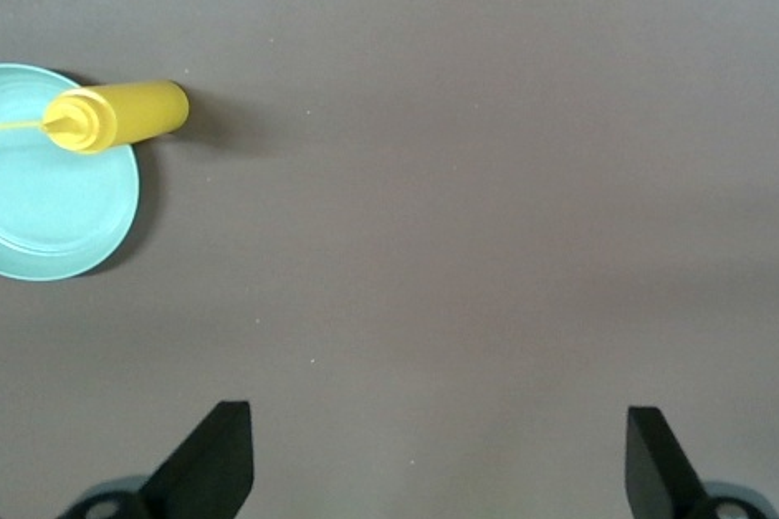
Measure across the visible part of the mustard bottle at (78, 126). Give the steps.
Physical size ≈ 4.7 cm
Edge pixels: (69, 89), (86, 155)
Apparent size = √((86 − 69)² + (155 − 89)²) = 68 px
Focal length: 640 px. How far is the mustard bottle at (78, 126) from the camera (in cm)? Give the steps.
Distance = focal length × physical size ÷ apparent size = 640 × 4.7 ÷ 68 = 44.2 cm
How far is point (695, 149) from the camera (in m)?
0.612
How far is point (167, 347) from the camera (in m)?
0.634
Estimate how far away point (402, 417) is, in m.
0.659
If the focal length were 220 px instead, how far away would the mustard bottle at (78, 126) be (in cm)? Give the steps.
Distance = focal length × physical size ÷ apparent size = 220 × 4.7 ÷ 68 = 15.2 cm
